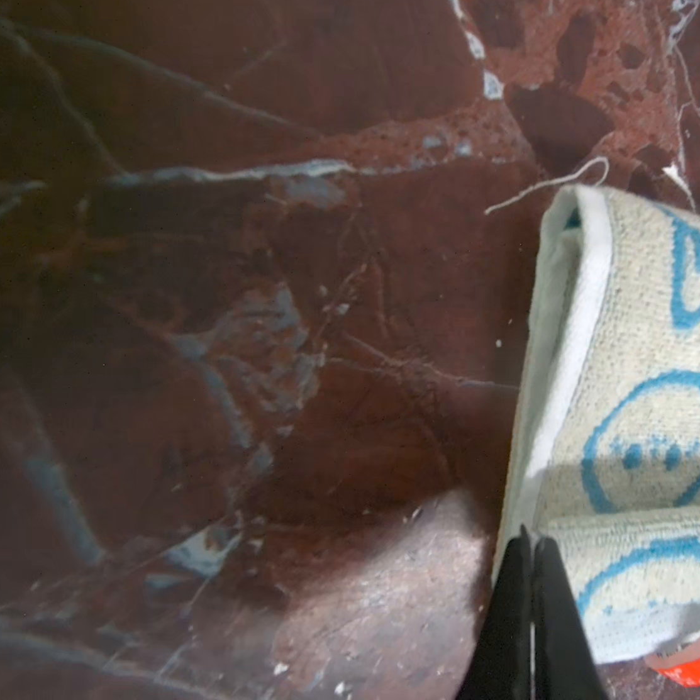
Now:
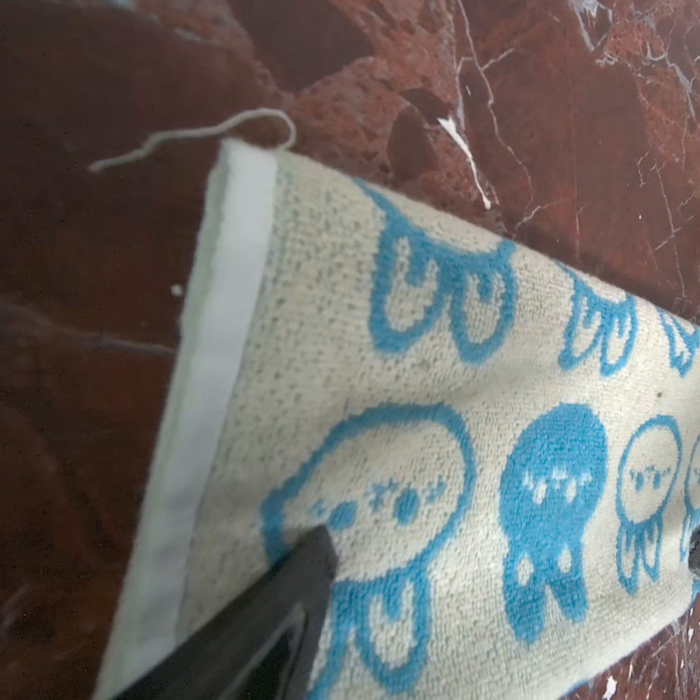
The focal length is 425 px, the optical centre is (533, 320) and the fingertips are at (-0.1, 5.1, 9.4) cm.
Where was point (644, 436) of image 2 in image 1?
out of view
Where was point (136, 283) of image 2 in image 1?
[478, 342]
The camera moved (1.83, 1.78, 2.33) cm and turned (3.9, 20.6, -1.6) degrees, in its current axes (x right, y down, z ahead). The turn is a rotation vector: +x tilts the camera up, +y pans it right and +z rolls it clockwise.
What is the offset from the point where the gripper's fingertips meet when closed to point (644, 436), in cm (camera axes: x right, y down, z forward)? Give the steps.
Match in image 1: out of view, so can't triangulate
Depth by eye ≈ 17.7 cm
Right of the camera ≈ 4.6 cm
Down from the camera ≈ 4.5 cm
From the fingertips = (right, down, depth) - fingertips = (4.6, 4.5, 17.7) - (-0.1, 5.1, 9.4) = (4.7, -0.6, 8.3) cm
Between the fingers? no
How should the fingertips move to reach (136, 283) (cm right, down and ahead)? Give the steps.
Match in image 1: (478, 342)
Lens distortion: small
Corrected for the turn = (478, 342) rotated by (-3.9, -20.6, 1.6) degrees = (305, 372)
Parallax in x = 305 - 136 = 169 px
Pixels from centre = 305 - 533 = -228 px
Depth = (focal length * move right - pixels from centre * move ahead) / parallax = (425 * 1.83 - (-228) * 2.33) / 169 = (777.75 - (-531.24)) / 169 = 1308.99 / 169 = 7.7 cm
Right of the camera = (x - centre x) * depth / focal length = (136 - 533) * 7.7 / 425 = -7.2 cm
Down from the camera = (y - centre y) * depth / focal length = (283 - 320) * 7.7 / 425 = -0.7 cm
From the fingertips = (right, down, depth) - fingertips = (-7.2, -0.7, 7.7) - (-0.1, 5.1, 9.4) = (-7.1, -5.8, -1.7) cm
Between the fingers? no
